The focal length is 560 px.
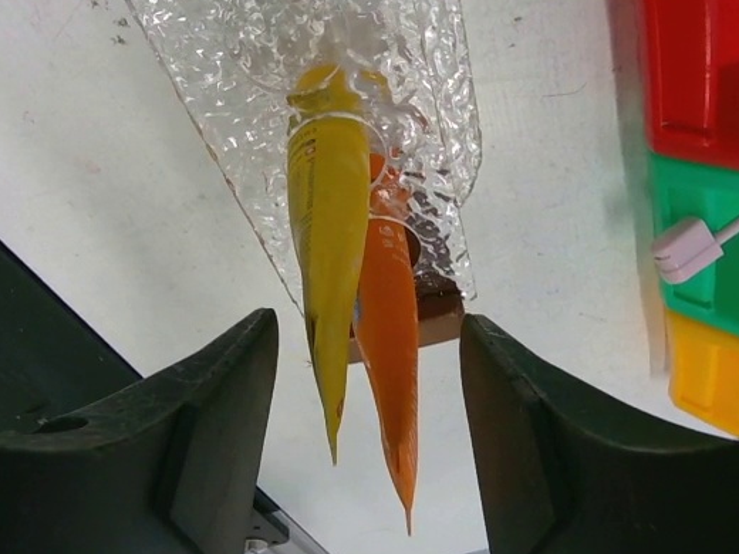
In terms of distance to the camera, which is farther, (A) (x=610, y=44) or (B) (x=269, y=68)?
(A) (x=610, y=44)

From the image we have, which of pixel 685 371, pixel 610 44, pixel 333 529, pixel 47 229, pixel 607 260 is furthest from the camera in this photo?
pixel 333 529

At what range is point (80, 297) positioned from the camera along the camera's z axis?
1.053ft

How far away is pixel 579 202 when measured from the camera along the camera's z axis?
30.6cm

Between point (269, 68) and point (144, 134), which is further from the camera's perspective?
point (144, 134)

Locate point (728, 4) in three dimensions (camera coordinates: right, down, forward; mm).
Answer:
(155, -118, 231)

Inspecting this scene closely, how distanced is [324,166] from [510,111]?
14.9 cm

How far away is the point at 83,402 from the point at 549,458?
0.389m

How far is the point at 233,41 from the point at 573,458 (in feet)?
0.456

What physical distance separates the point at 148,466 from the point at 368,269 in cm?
13.1

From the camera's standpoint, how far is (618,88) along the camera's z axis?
25.8cm

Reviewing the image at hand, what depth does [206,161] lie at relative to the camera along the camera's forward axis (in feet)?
0.871

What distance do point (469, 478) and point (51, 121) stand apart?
0.451 m

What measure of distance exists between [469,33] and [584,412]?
19.8 cm

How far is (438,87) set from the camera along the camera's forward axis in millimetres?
248

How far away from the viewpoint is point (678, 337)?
340mm

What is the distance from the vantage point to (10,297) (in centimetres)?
31.5

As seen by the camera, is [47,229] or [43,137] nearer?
[43,137]

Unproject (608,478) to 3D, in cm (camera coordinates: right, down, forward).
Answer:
(2.4, 2.0, 5.6)

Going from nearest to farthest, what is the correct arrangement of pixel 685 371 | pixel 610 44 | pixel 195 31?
pixel 195 31 < pixel 610 44 < pixel 685 371

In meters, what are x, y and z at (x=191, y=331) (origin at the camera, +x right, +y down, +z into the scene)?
(-0.110, 0.034, 0.350)

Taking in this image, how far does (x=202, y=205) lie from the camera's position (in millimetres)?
284

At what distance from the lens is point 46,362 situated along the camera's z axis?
1.171 feet
